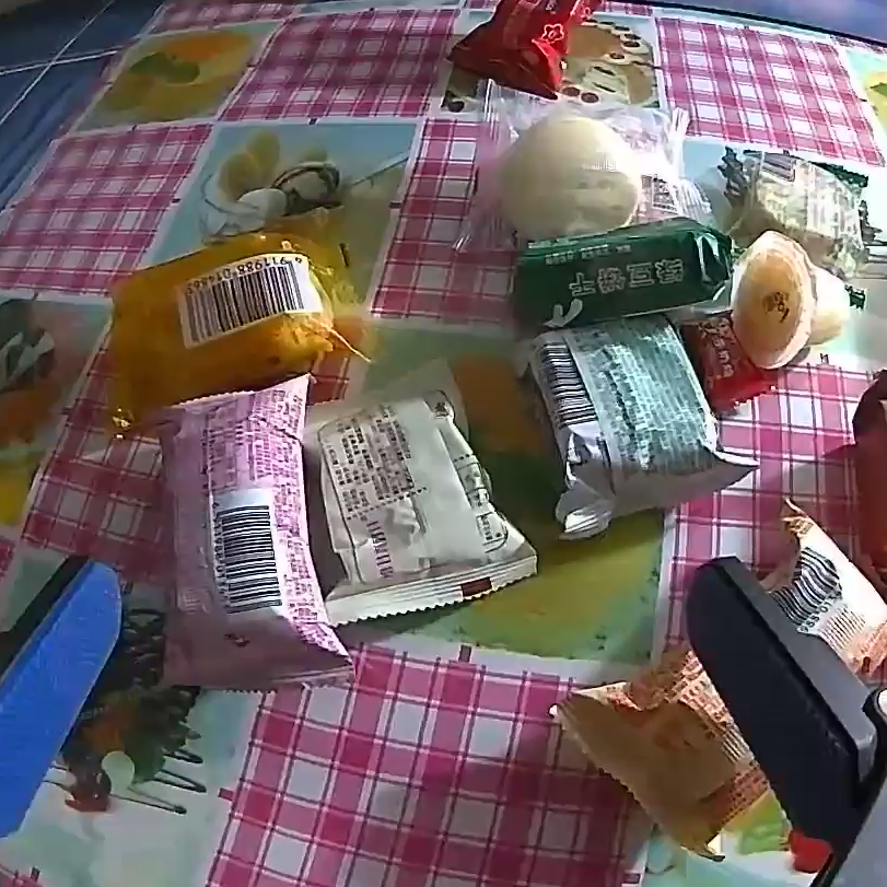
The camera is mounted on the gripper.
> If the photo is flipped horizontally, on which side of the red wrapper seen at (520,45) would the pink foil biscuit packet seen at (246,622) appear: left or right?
right
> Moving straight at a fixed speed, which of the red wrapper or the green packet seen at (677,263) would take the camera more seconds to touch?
the red wrapper
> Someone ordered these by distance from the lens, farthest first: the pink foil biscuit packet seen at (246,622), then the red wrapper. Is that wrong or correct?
wrong
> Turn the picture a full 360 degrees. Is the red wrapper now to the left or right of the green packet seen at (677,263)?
left
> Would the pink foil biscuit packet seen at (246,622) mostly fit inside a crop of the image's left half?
yes
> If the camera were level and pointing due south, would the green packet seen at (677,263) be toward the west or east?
west
